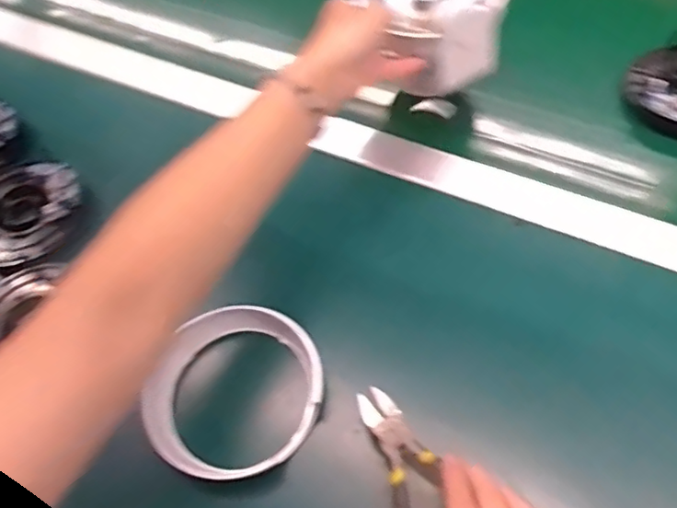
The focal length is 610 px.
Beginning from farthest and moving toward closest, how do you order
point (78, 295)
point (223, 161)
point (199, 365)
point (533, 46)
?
1. point (533, 46)
2. point (199, 365)
3. point (223, 161)
4. point (78, 295)

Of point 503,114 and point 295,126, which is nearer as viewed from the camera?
point 295,126

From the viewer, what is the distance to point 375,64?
0.447m

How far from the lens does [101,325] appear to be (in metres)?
0.322

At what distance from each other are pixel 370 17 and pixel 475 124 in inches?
8.59

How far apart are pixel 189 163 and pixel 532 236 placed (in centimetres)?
28.7

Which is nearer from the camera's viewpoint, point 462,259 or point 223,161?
point 223,161

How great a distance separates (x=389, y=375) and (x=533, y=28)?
365 mm

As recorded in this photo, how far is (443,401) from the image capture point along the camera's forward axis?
0.547 metres

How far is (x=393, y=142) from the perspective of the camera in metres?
0.596

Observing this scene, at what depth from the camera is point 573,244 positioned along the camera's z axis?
496 mm

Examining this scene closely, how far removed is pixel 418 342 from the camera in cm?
53.9

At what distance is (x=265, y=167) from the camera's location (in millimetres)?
388

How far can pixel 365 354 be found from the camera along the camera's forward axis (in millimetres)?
538

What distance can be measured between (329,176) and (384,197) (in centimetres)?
4.9

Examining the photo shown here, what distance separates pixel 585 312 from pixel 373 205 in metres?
0.204

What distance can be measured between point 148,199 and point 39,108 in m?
0.419

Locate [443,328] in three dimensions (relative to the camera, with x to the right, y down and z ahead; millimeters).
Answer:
(94, 66, 534)

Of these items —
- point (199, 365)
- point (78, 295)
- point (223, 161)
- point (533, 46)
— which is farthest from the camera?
point (533, 46)

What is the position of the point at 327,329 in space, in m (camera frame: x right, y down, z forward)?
(-0.010, 0.066, 0.529)

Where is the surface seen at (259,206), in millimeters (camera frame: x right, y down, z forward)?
(-51, -31, 396)

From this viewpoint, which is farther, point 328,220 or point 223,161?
point 328,220

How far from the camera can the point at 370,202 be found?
0.511m
